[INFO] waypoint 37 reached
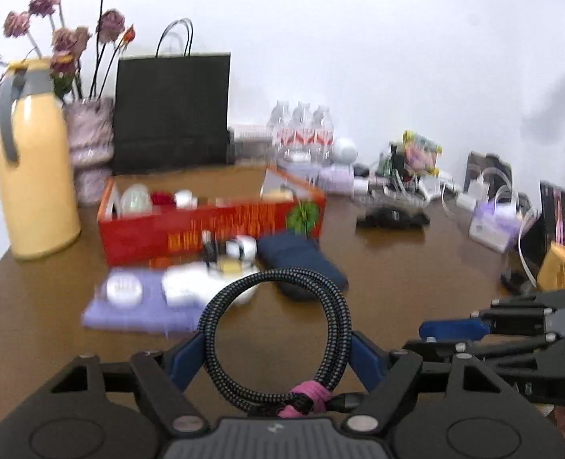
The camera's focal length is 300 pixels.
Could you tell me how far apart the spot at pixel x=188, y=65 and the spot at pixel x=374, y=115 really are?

569 mm

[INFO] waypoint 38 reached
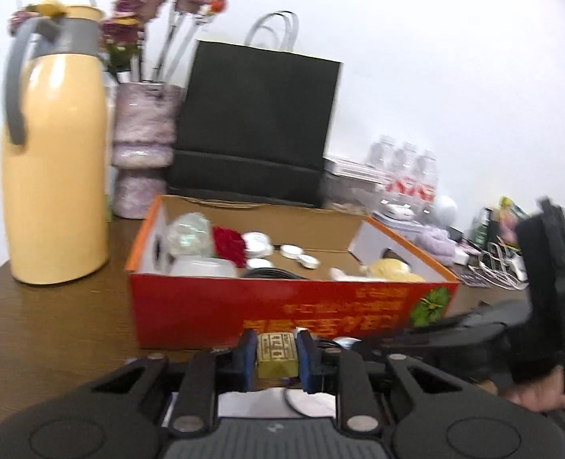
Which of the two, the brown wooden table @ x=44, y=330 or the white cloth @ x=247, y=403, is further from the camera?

the brown wooden table

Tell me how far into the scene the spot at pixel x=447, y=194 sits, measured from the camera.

673 mm

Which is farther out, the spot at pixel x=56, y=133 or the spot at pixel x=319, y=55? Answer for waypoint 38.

the spot at pixel x=319, y=55

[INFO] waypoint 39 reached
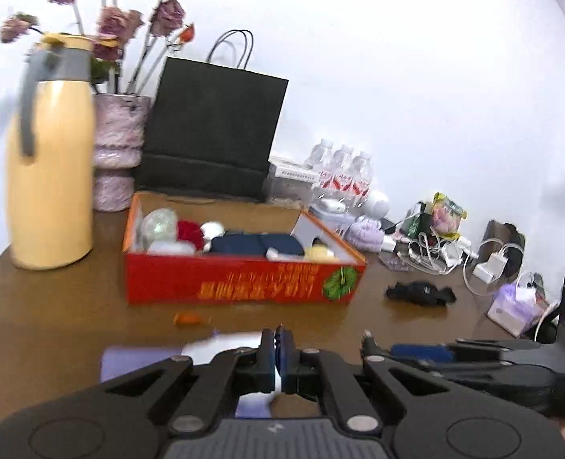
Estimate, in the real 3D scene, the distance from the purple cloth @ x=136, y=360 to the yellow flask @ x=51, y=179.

236 mm

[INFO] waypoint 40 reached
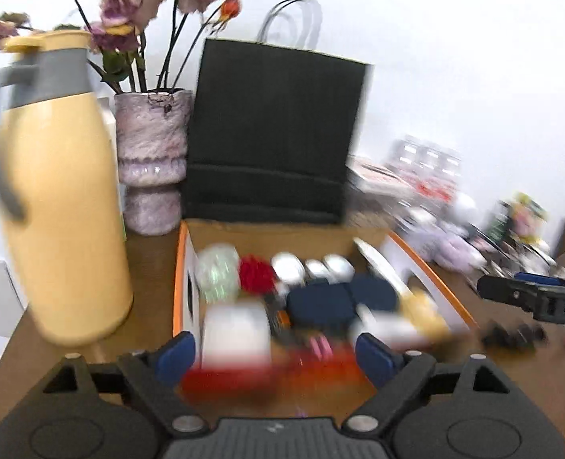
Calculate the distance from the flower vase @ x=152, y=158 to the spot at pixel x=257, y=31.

275 mm

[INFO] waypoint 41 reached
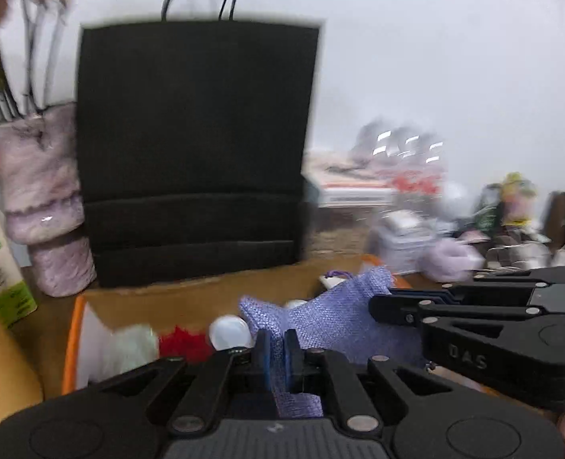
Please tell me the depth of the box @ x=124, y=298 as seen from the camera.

239 mm

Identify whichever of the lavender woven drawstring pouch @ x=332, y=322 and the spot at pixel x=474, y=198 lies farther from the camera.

the spot at pixel x=474, y=198

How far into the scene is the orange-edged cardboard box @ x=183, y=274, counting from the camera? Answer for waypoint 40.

282 mm

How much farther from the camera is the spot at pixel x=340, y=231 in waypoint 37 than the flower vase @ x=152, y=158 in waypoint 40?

106 mm

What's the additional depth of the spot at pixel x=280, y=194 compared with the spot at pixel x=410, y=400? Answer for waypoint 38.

433 mm

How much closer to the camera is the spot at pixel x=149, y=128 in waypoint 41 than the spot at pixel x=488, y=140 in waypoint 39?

624 mm

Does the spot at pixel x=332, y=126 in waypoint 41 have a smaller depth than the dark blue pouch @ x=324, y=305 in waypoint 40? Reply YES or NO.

NO

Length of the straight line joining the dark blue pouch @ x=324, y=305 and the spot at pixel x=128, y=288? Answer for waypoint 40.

223 mm

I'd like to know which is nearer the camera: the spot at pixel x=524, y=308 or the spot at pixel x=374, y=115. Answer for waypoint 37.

the spot at pixel x=524, y=308

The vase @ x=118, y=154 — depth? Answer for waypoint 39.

477 mm

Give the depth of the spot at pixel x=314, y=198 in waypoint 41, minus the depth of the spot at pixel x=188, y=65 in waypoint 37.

-215 mm

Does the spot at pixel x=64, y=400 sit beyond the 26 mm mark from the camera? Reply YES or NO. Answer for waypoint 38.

YES

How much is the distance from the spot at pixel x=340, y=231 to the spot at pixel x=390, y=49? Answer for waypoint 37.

693 mm

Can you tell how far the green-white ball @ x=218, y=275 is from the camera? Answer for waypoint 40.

325 mm

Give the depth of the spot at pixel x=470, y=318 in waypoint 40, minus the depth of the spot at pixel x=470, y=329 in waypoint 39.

-166 mm

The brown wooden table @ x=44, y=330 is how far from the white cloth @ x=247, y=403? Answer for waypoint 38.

188 mm

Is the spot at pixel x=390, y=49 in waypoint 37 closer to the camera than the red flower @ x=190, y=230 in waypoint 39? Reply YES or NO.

NO

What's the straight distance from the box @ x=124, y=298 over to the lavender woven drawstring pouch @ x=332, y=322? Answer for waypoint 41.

186 mm

